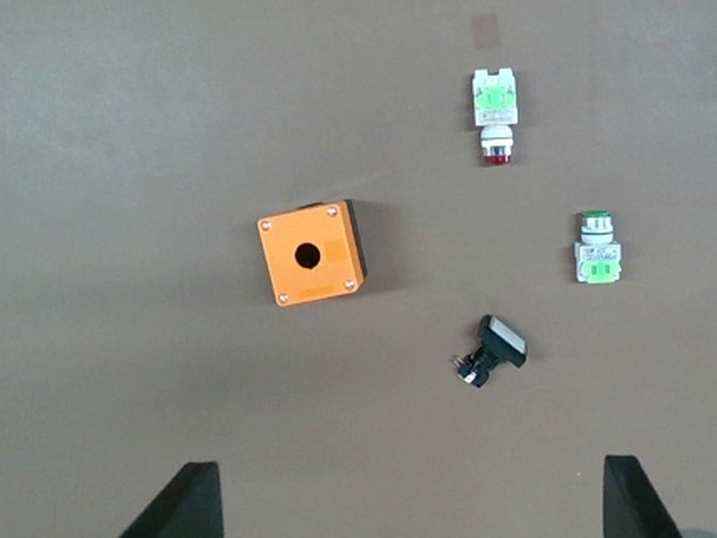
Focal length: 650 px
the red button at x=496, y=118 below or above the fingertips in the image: above
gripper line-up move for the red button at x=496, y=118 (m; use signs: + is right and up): [0.044, 0.123]
